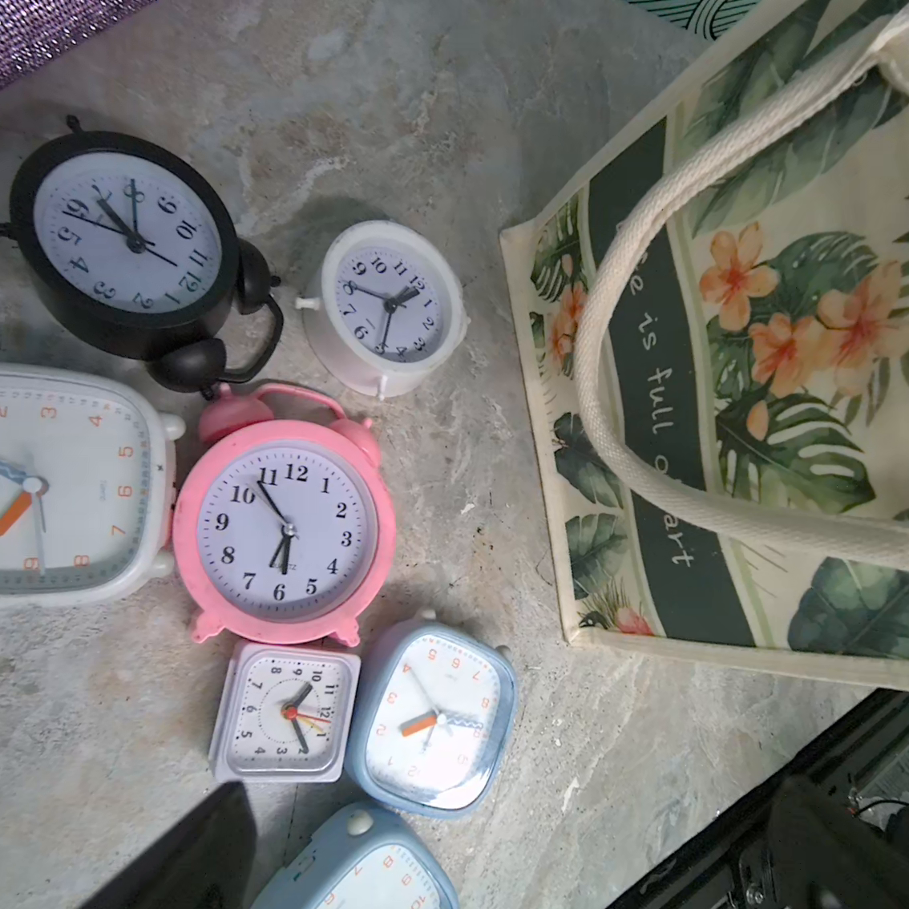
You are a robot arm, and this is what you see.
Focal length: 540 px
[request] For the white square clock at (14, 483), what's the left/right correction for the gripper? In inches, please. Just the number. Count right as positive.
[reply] -8.1
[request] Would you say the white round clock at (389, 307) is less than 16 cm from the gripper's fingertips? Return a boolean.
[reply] false
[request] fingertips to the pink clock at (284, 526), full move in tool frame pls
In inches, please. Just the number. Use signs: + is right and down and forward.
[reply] (-4.6, 2.0, 6.9)
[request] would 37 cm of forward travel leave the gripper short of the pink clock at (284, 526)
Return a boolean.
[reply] false
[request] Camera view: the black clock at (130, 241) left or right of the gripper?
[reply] left
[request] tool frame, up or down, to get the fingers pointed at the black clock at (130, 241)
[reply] up
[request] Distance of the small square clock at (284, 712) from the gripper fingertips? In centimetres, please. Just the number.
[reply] 21.8
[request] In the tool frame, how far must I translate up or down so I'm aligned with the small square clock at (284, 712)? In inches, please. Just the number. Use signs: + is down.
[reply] 5.0
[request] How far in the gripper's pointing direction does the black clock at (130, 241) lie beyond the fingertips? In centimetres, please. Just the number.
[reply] 21.4
